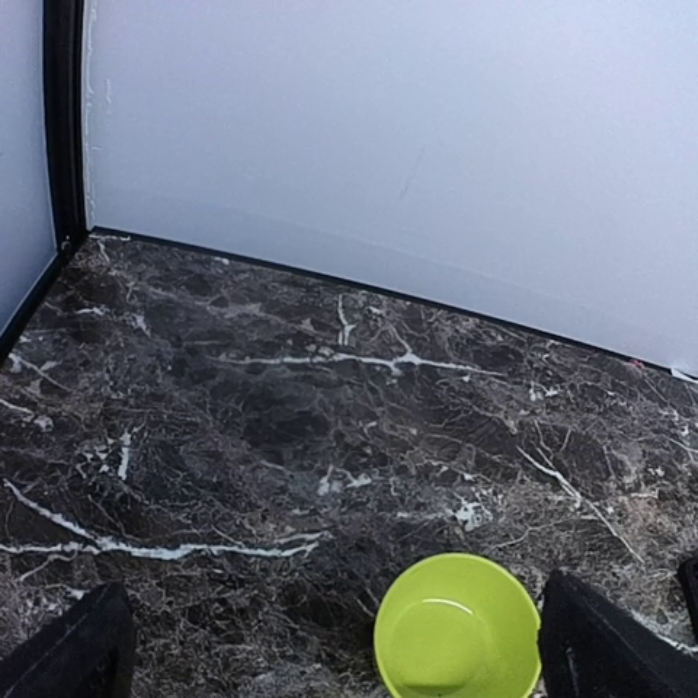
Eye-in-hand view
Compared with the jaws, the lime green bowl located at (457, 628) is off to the right.
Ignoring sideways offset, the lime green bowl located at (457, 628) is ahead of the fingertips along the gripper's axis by 13 cm.
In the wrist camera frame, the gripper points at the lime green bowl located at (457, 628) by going down.
